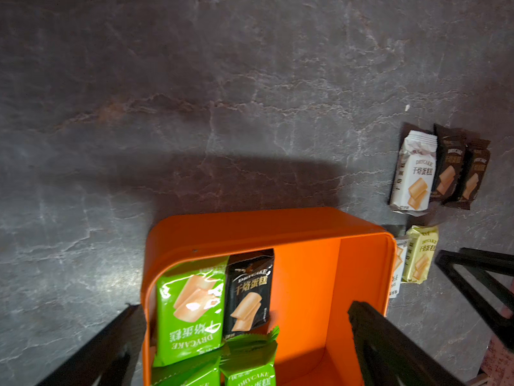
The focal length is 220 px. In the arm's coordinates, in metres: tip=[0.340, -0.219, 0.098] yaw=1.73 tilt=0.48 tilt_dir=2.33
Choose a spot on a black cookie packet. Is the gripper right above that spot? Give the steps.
Black cookie packet: at (251, 294)
Going straight down, the gripper lands at: (215, 255)
Error right in the image ≈ 0.030 m
Error up in the image ≈ -0.043 m
Image right, in the arm's axes = (cos(yaw), sin(yaw)) = (cos(1.73), sin(1.73)) = (-0.159, 0.987)
Image up, in the arm's axes = (-sin(yaw), cos(yaw)) = (-0.987, -0.159)
Move = error right × image right + error up × image up = 0.030 × (-0.159, 0.987) + (-0.043) × (-0.987, -0.159) = (0.038, 0.036) m
New position = tip + move = (0.340, -0.219) + (0.038, 0.036) = (0.378, -0.183) m
Distance to move = √(0.038² + 0.036²) = 0.052 m
Lined up (within 0.02 m)? 0.052 ≥ 0.02, so no
